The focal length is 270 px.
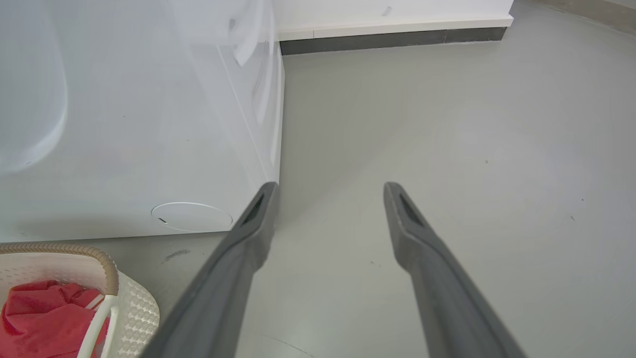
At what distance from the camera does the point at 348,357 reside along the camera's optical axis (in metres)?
0.366

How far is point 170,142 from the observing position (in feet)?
0.892

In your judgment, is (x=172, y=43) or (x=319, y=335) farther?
(x=319, y=335)

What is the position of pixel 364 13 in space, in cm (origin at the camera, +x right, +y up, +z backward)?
(13.1, 46.7, -73.1)

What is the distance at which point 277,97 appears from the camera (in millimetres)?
587

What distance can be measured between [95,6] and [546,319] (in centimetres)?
60.6

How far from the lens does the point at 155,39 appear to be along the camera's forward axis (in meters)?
0.185

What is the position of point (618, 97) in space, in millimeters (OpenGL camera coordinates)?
(758, 205, -603)

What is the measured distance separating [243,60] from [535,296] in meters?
0.537

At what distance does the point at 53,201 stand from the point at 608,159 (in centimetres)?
97.9

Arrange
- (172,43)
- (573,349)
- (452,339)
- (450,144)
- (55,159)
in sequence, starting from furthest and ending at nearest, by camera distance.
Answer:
(450,144)
(573,349)
(55,159)
(172,43)
(452,339)

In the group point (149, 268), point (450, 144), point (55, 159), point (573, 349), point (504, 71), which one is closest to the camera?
point (55, 159)

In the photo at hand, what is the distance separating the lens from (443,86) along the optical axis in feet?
2.239

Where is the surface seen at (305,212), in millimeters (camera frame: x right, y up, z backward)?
(-23, -63, -506)

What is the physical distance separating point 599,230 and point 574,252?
0.243 ft

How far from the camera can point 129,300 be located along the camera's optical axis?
0.318 meters

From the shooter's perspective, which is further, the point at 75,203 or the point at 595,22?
the point at 595,22

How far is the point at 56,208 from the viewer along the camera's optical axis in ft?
1.222

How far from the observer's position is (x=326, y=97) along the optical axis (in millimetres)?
697

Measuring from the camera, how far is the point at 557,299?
377mm

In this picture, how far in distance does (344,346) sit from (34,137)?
45.6 cm

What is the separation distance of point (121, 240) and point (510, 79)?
0.973 meters

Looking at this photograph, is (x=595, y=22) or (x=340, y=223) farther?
(x=595, y=22)
